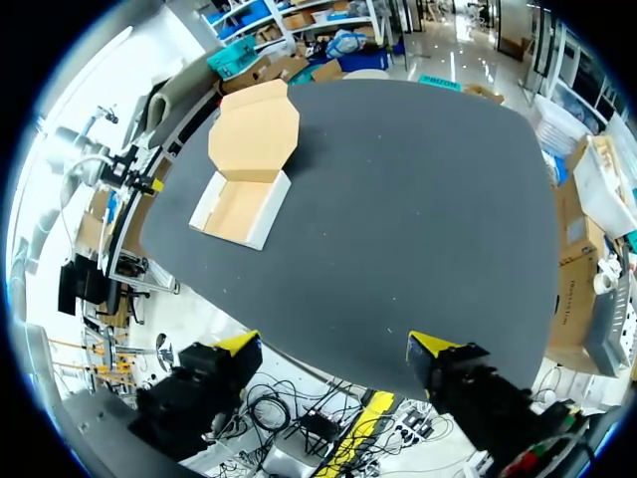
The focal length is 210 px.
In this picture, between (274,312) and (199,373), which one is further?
(274,312)

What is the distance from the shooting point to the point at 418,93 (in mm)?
383

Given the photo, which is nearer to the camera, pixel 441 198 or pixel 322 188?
pixel 441 198

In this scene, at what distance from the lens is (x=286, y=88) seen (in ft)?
0.897

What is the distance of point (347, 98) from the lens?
432mm

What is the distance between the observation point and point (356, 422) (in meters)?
0.770

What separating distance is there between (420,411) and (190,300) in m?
1.737

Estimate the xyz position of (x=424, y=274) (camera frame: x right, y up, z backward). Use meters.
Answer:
(0.128, -0.027, -0.270)

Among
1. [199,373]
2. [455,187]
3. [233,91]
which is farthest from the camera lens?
[233,91]

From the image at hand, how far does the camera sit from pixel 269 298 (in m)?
0.323

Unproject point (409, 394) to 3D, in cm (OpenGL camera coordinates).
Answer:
(10.7, -19.3, -22.7)

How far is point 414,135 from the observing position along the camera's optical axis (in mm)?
342

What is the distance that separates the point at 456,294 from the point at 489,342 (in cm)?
9.2

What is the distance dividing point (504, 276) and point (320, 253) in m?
0.289

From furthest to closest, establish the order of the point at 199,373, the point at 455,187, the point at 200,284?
the point at 200,284, the point at 455,187, the point at 199,373

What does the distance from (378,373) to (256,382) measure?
978 mm

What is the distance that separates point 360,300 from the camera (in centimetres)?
28.4

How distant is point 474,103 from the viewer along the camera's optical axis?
1.099 ft

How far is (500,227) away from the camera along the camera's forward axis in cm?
25.3

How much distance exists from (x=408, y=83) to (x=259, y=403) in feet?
4.918

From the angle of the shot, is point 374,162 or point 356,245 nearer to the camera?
point 356,245

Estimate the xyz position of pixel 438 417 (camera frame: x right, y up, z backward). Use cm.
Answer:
(52.3, -80.1, -69.4)

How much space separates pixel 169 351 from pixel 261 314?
1.863 m
